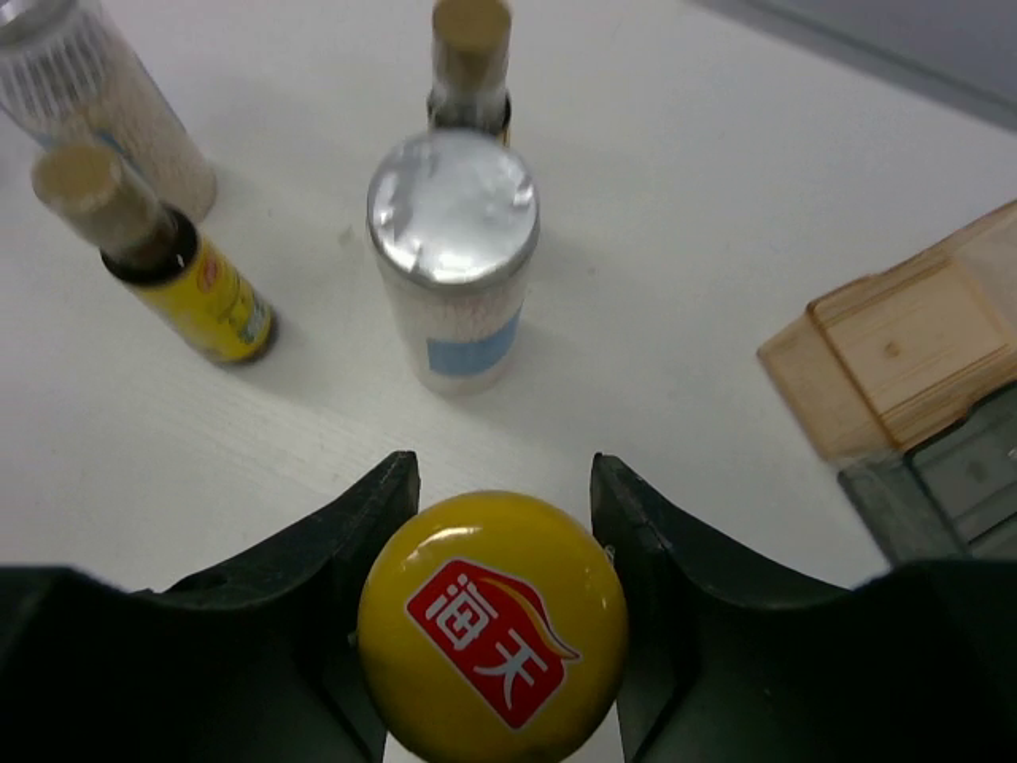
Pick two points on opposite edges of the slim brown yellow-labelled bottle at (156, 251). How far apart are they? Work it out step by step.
Actual size: about 3.4 cm
Edges: (124, 284), (188, 220)
Size in pixels = sqrt((188 - 124)^2 + (284 - 220)^2) = 91 px
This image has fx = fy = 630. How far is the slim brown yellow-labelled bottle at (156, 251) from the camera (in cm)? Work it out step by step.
Depth = focal length * actual size / size in pixels = 630 * 3.4 / 91 = 23.5 cm
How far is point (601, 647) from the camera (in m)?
0.076
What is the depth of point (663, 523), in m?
0.097
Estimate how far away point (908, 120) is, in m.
0.411
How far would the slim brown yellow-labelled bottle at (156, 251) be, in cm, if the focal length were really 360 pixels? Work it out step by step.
Depth = focal length * actual size / size in pixels = 360 * 3.4 / 91 = 13.5 cm
